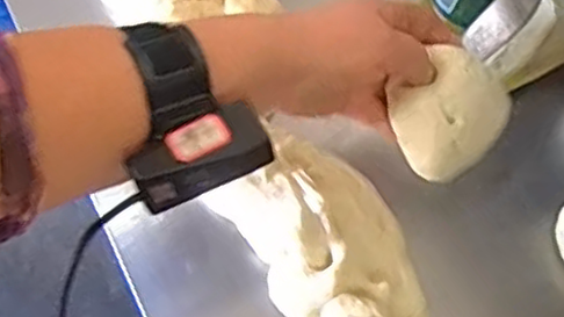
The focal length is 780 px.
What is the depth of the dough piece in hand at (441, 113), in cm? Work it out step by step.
Opposite edges: (492, 71), (408, 165)
True size ≈ 7.7 cm
Size in the image = √((492 - 408)² + (165 - 71)²) = 126 px
Distance from the camera = focal length × true size / size in the image = 780 × 7.7 / 126 = 47.7 cm
